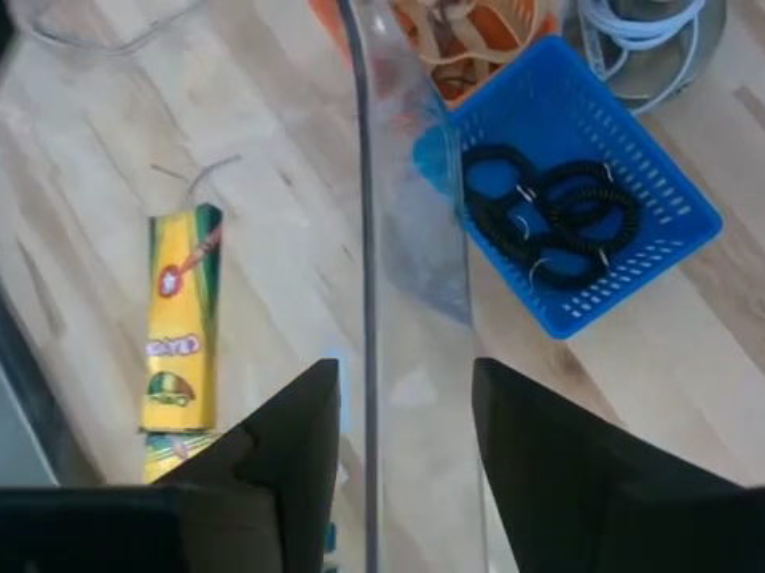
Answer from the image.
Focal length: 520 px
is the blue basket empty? no, it has black cords in it
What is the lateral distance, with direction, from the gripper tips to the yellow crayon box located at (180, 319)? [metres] Left by 0.090 meters
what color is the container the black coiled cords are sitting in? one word Blue
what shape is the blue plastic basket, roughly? rectangular, open top
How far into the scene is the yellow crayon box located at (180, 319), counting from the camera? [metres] 0.224 meters
